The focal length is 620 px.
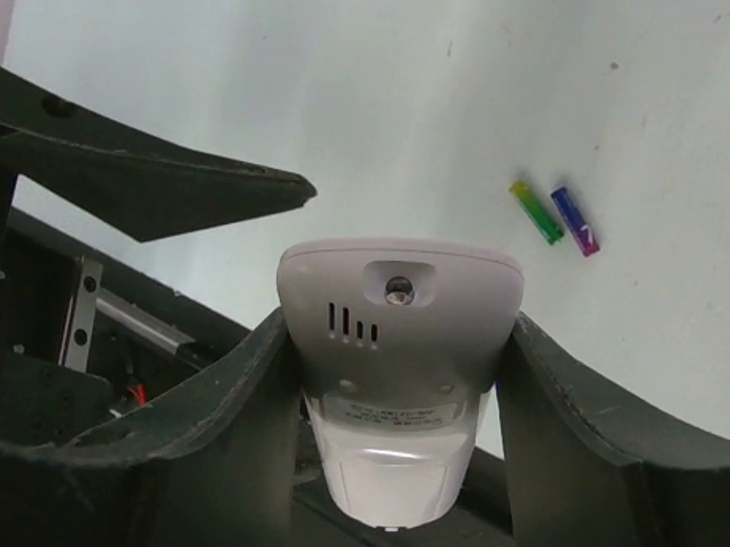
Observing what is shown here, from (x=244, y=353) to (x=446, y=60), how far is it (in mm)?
327

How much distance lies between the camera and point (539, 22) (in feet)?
1.186

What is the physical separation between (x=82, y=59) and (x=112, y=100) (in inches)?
2.28

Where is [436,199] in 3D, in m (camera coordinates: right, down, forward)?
(0.047, -0.048, 0.401)

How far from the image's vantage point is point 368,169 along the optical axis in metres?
0.426

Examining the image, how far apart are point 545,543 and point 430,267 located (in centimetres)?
4.8

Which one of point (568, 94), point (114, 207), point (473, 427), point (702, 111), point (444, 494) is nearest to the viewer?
point (473, 427)

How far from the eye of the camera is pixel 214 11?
49.0 centimetres

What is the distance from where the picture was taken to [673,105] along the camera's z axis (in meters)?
0.326

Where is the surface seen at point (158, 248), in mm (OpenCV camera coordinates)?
(-174, -21, 534)

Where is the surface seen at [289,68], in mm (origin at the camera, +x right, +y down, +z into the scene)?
(-55, -151, 456)

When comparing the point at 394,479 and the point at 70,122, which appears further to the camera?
the point at 70,122

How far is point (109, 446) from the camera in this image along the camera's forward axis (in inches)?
2.85

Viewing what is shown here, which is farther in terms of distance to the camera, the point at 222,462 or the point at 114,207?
the point at 114,207

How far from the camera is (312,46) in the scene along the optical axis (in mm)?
445

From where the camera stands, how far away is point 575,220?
0.351 metres

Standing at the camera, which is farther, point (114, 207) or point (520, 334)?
point (114, 207)

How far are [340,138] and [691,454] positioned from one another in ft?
1.293

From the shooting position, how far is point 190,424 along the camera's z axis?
82 millimetres

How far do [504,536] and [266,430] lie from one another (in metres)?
0.337

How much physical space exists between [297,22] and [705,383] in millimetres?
361

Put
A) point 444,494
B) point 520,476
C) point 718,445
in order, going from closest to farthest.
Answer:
point 718,445 → point 520,476 → point 444,494

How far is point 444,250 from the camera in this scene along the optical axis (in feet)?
0.365
